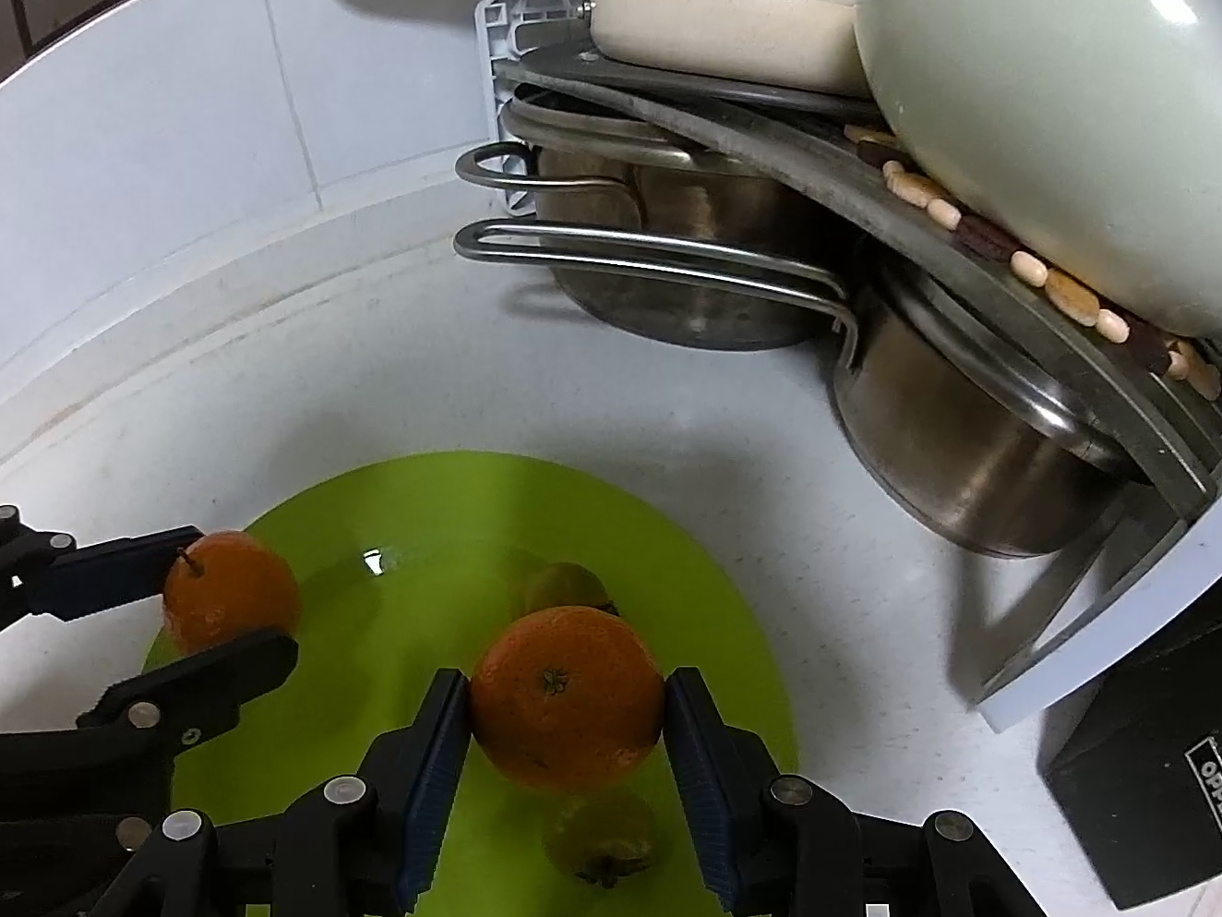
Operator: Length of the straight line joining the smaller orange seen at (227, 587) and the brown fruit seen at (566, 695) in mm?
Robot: 92
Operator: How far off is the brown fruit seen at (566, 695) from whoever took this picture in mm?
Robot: 104
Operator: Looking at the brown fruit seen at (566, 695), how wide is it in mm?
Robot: 38
